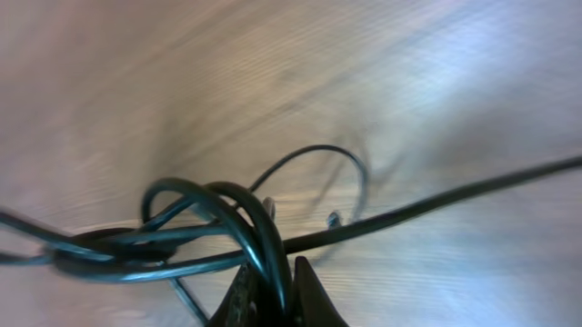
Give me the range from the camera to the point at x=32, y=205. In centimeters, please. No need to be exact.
Somewhere near 63 centimeters.

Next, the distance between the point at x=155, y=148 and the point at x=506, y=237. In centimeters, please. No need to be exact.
That's roughly 40 centimeters.

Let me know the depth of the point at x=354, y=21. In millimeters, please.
250 millimeters from the camera.

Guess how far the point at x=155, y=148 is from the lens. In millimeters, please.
403 millimeters, roughly.

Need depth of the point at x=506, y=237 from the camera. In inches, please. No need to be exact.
That's 9 inches.

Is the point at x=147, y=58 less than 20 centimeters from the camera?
no

